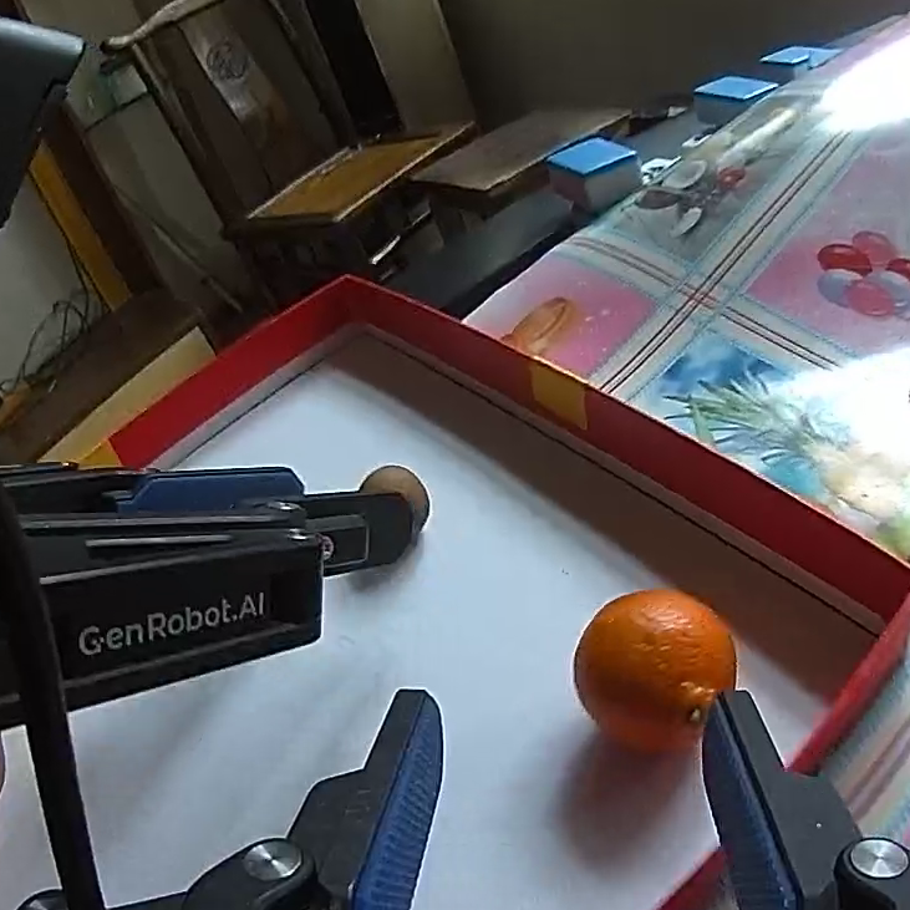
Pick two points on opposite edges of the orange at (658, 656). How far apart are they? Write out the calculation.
True size: about 3.4 cm
Edges: (609, 737), (695, 599)
Size in the image = sqrt((695 - 609)^2 + (737 - 599)^2) = 163 px
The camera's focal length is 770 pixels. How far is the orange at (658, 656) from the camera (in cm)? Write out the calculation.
Distance from the camera = focal length * true size / size in the image = 770 * 3.4 / 163 = 16.1 cm
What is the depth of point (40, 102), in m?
0.075
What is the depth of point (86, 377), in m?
1.528
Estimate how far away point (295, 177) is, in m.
1.545
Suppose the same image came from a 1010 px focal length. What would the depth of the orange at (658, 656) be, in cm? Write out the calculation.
Distance from the camera = focal length * true size / size in the image = 1010 * 3.4 / 163 = 21.1 cm
